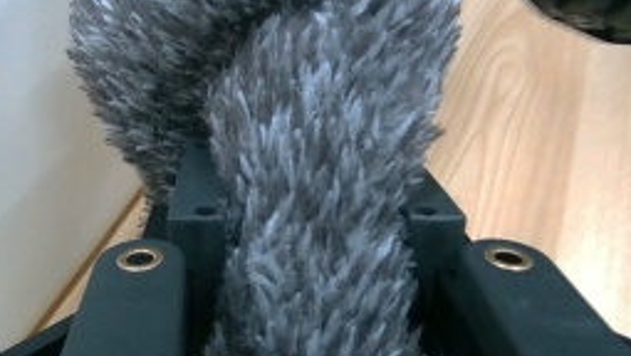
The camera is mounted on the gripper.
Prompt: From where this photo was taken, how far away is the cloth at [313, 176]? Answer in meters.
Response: about 0.081 m

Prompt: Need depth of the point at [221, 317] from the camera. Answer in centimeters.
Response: about 7.8 cm

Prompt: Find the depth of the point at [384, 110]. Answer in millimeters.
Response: about 87 mm

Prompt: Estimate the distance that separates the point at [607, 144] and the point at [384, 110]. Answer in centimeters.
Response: about 20.2 cm

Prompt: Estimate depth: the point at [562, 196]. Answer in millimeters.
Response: about 230 mm

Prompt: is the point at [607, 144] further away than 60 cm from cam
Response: no

